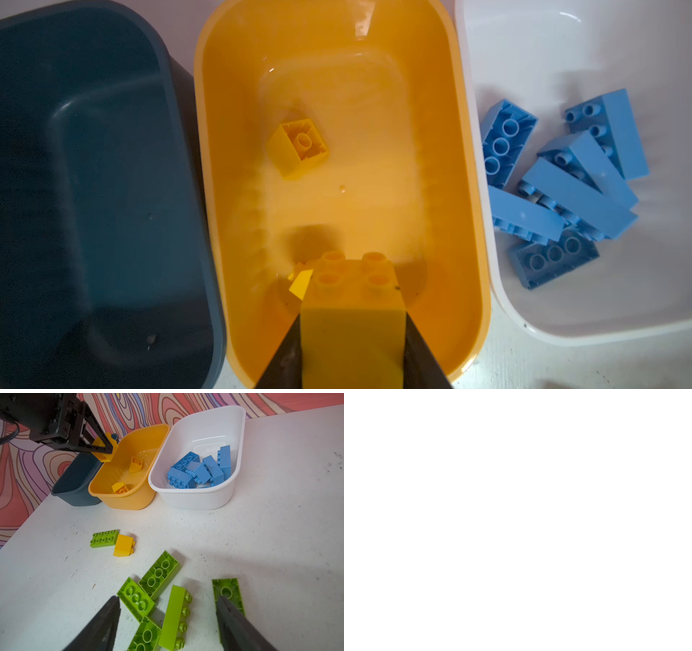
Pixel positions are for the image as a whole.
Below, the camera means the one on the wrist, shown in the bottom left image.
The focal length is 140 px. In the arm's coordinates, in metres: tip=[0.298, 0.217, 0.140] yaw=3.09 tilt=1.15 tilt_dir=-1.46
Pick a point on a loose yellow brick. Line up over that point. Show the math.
Loose yellow brick: at (124, 544)
Where the gripper would land: (197, 622)
Offset right in the picture ≈ -0.117 m
Offset up in the picture ≈ 0.118 m
Picture right, in the arm's axes = (cos(yaw), sin(yaw)) = (cos(3.09), sin(3.09)) = (-0.999, 0.052)
Picture up, in the arm's axes = (-sin(yaw), cos(yaw)) = (-0.052, -0.999)
Move = offset right · picture right + offset up · picture up = -0.117 · (-0.999, 0.052) + 0.118 · (-0.052, -0.999) = (0.111, -0.124) m
Target = tip + move = (0.298, 0.217) + (0.111, -0.124) = (0.409, 0.093) m
Length of the move = √(0.111² + (-0.124)²) = 0.166 m
Lined up before moving (within 0.02 m)? 0.166 ≥ 0.02, so no
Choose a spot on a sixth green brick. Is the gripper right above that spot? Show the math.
Sixth green brick: at (103, 538)
Where the gripper would land: (197, 622)
Offset right in the picture ≈ -0.178 m
Offset up in the picture ≈ 0.148 m
Picture right, in the arm's axes = (cos(yaw), sin(yaw)) = (cos(3.09), sin(3.09)) = (-0.999, 0.052)
Picture up, in the arm's axes = (-sin(yaw), cos(yaw)) = (-0.052, -0.999)
Move = offset right · picture right + offset up · picture up = -0.178 · (-0.999, 0.052) + 0.148 · (-0.052, -0.999) = (0.170, -0.157) m
Target = tip + move = (0.298, 0.217) + (0.170, -0.157) = (0.468, 0.060) m
Length of the move = √(0.170² + (-0.157)²) = 0.231 m
Lined up (within 0.02 m)? 0.231 ≥ 0.02, so no
